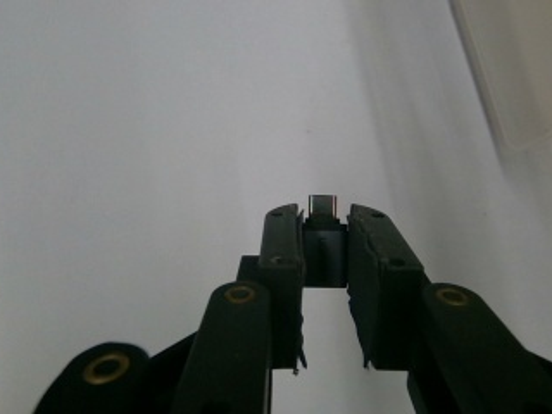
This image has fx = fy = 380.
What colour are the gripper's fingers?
The gripper's fingers are black.
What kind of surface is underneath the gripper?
A plain, pale, smooth surface
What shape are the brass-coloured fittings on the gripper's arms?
They are round, like small rings.
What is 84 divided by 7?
84 divided by 7 is 12.
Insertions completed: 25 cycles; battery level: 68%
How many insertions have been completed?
25 cycles
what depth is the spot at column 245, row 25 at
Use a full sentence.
In this image, the depth of the spot at column 245, row 25 is roughly 212 mm.
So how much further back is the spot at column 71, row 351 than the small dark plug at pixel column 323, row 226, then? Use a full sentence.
The depth of the spot at column 71, row 351 exceeds that of the small dark plug at pixel column 323, row 226 by 84 mm.
